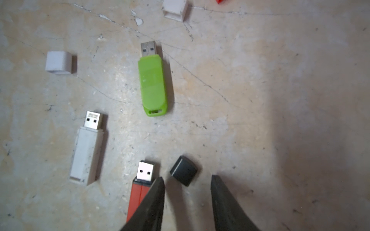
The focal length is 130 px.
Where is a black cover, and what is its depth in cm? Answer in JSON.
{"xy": [184, 173], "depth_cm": 9.8}
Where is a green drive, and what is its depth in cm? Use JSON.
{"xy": [153, 84], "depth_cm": 9.9}
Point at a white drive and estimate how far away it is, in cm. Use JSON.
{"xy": [86, 153], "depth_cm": 10.2}
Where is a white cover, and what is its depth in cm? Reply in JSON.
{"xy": [59, 62], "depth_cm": 10.8}
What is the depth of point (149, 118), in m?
0.108
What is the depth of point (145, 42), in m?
0.106
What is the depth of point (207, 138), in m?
0.104
